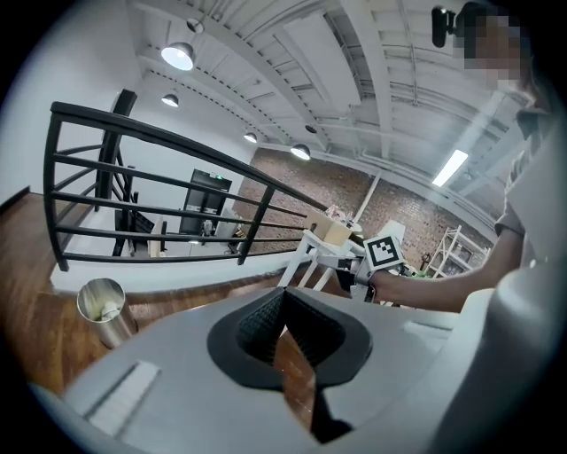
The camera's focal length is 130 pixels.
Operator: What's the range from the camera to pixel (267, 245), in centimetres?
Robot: The depth is 516.8 cm.
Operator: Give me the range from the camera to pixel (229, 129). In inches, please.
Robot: The camera is 189.9 in from pixel (229, 129).
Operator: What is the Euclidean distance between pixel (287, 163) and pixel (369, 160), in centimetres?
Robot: Just about 304.5 cm.
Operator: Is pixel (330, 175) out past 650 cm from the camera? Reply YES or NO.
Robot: NO
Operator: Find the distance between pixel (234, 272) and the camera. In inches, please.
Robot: Pixel (234, 272) sits about 47.2 in away.
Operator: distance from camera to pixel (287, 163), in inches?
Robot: Depth: 197.8 in.
